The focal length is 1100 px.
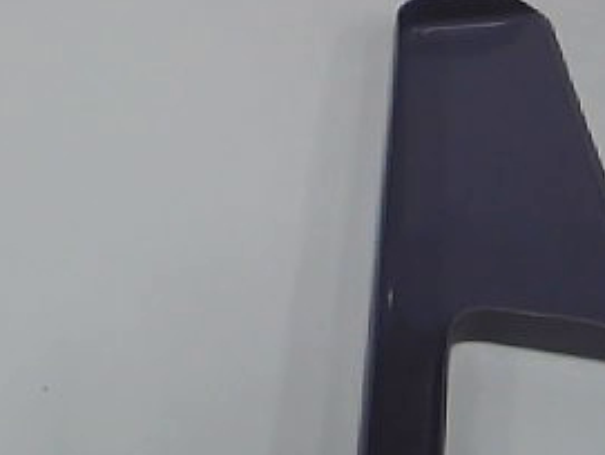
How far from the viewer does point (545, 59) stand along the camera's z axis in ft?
1.864

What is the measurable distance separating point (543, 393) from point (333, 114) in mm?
171

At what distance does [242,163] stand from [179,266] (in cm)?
6.9

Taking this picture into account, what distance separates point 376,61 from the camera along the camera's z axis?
1.868ft

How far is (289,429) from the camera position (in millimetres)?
424

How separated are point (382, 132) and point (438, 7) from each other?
0.285ft

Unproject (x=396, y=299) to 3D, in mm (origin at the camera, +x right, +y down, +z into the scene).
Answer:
(38, 29, 463)

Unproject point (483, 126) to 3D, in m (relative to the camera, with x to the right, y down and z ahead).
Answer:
(0.085, -0.049, 0.536)

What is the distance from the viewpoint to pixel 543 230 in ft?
1.631

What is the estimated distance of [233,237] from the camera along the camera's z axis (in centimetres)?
48.2

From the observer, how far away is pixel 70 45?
0.555 metres

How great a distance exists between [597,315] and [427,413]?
9.3 cm

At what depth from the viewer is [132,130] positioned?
1.709 feet

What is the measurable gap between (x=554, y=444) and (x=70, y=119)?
25.9cm

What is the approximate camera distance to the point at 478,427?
1.414 ft

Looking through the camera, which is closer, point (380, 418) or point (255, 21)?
point (380, 418)

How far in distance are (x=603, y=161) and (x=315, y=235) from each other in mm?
147

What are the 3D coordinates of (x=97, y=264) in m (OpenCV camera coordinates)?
(-0.088, 0.016, 0.466)

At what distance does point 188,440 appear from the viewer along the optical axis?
416 millimetres
